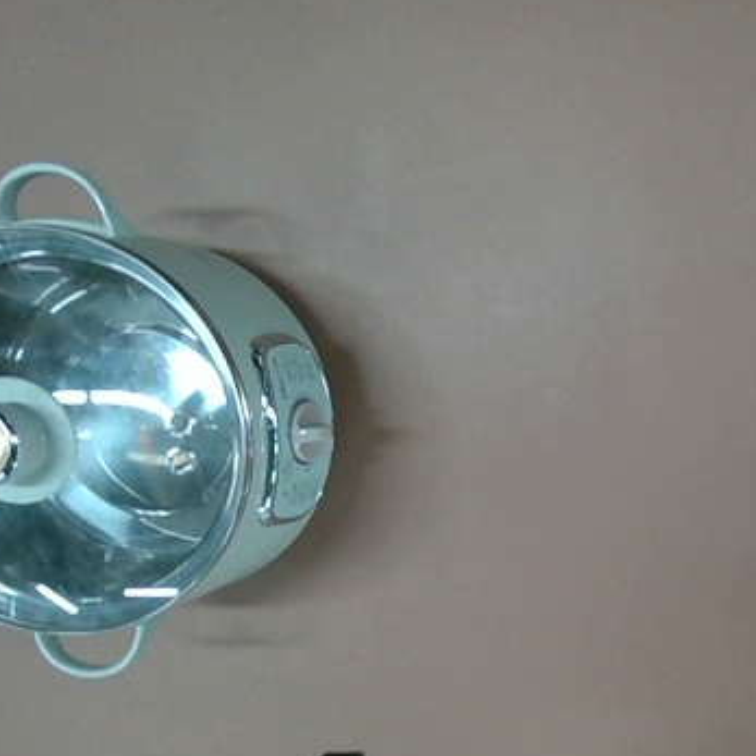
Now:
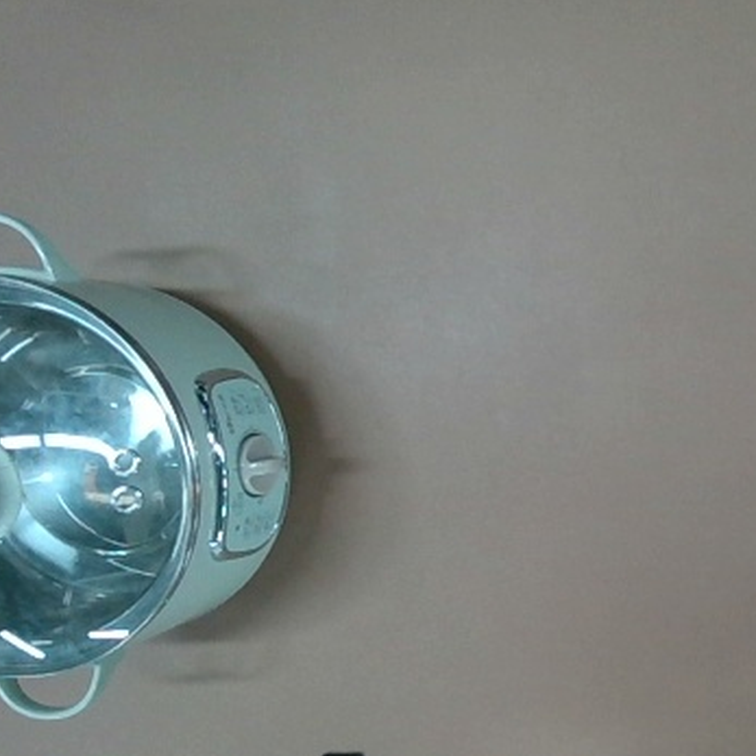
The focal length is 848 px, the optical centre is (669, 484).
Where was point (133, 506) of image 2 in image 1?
[187, 467]
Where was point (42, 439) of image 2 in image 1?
[88, 395]
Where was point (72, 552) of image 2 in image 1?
[116, 512]
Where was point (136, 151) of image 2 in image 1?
[191, 108]
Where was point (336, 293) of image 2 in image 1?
[388, 261]
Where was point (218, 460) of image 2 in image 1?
[271, 425]
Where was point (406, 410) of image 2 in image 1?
[452, 383]
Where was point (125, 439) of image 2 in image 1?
[171, 398]
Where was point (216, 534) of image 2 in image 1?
[265, 500]
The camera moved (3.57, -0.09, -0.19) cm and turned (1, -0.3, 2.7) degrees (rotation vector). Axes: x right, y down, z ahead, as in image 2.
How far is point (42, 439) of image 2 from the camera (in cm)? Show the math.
Same point in image 1: (88, 395)
Lens distortion: too large to triangulate
Estimated depth ≈ 56.0 cm
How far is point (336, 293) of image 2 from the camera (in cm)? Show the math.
Same point in image 1: (388, 261)
Lens distortion: small
Without the rotation = (388, 261) rotated by (-1, 0.3, -2.7) degrees = (384, 290)
Disparity in x = 384 - 336 = 48 px
Pixels from centre = 384 - 669 = -285 px
Depth = (focal length × move right - pixels from centre × move ahead) / disparity = (848 × 3.57 - (-285) × (-0.19)) / 48 = (3027.36 - 54.15) / 48 = 2973.21 / 48 = 61.9 cm
